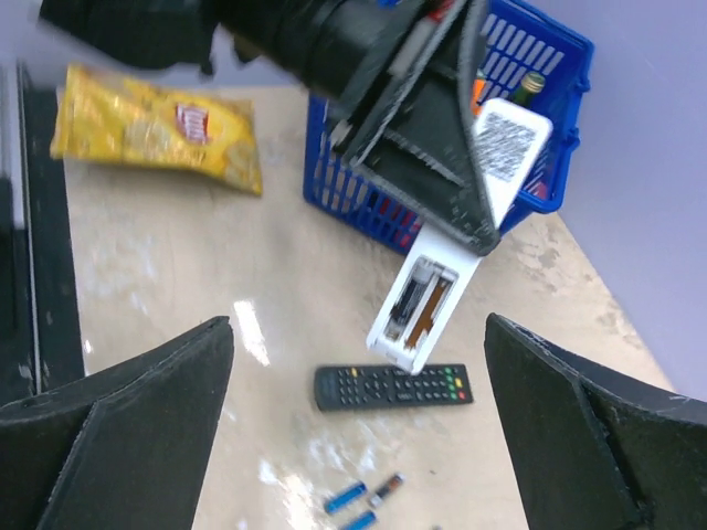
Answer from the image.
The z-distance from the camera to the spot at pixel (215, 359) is 0.129 metres.
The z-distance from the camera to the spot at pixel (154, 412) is 0.091 metres.
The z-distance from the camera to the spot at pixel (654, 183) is 0.587 metres.
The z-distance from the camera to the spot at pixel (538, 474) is 0.104 metres.
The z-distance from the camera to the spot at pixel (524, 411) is 0.112 metres.
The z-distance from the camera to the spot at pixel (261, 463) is 0.415 metres.
